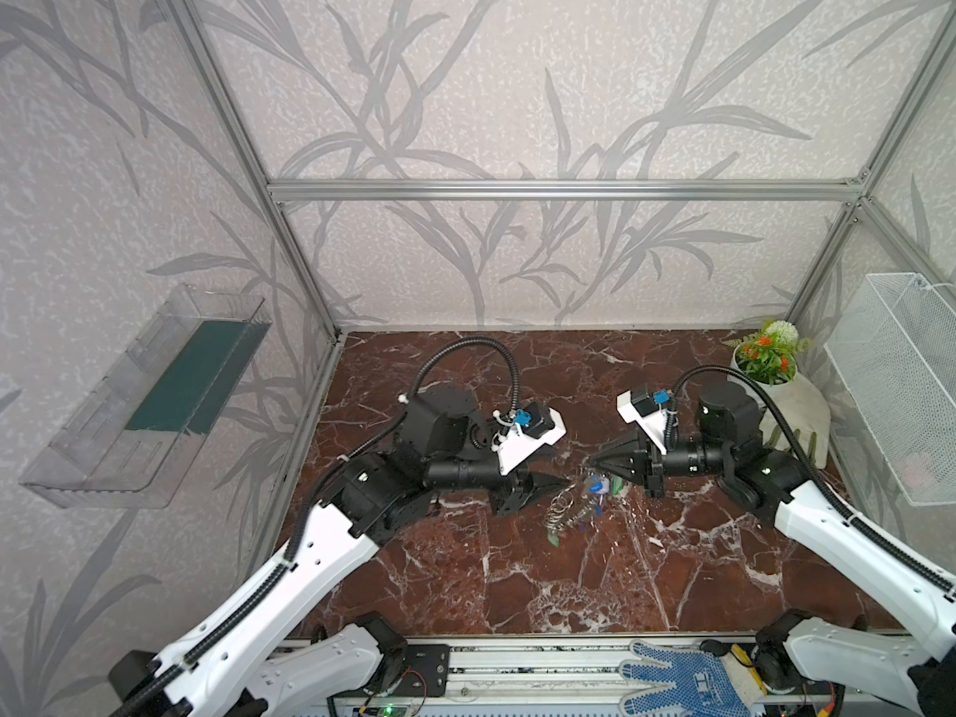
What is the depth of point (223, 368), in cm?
67.6
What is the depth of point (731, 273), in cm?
116.8
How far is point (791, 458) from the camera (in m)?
0.578
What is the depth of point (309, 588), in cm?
42.4
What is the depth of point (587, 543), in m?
0.885
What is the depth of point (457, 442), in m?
0.524
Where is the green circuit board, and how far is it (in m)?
(392, 712), 0.717 m
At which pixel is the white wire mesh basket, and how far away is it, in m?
(954, 423), 0.638 m
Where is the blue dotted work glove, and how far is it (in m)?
(723, 691), 0.718 m
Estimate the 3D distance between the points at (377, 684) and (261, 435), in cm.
55.6
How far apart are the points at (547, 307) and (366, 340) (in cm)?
47.2
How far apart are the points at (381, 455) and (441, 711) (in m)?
0.469
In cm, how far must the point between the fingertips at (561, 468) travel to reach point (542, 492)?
4.6
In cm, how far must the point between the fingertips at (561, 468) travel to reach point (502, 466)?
10.2
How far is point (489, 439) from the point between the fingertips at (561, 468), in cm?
10.5
